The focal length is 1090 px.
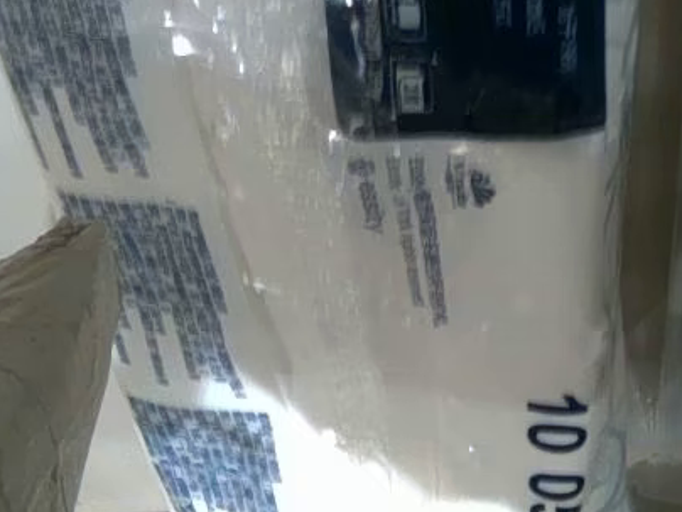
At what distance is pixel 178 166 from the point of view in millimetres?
158

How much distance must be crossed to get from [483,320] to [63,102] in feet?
0.220

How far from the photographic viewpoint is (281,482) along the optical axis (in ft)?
0.654

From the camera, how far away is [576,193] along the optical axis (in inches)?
5.84

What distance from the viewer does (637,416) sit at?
22.1cm

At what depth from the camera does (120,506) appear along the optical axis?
0.275m

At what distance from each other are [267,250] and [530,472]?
5.8 cm

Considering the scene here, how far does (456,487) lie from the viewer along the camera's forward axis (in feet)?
0.618

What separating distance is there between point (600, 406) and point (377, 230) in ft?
0.154

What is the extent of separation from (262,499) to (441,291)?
0.064 metres

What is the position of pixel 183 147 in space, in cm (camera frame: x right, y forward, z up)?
(-2.1, 15.6, 1.5)

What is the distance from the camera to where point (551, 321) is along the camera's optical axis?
0.530ft

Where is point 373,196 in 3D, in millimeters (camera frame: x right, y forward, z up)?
(5, 155, 8)

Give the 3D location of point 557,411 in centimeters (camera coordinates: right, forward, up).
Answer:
(3.5, 17.1, -2.5)

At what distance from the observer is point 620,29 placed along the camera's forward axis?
0.139m

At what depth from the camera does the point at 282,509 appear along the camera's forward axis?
20.4 cm
